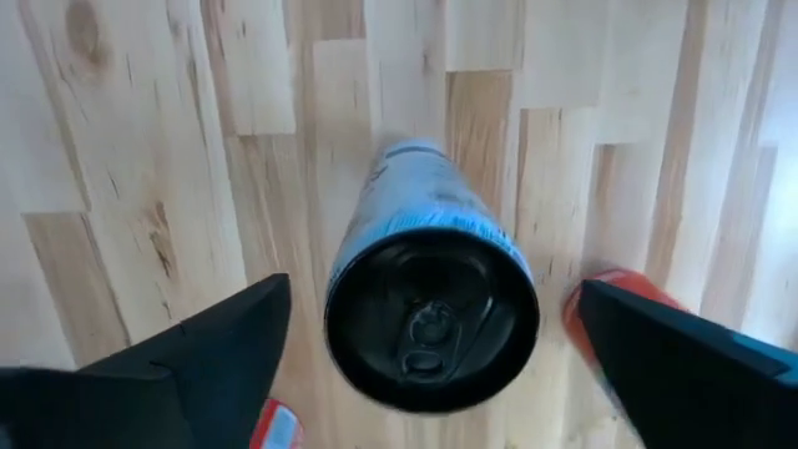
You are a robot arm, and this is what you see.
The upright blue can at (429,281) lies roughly 1cm from the fingertips.
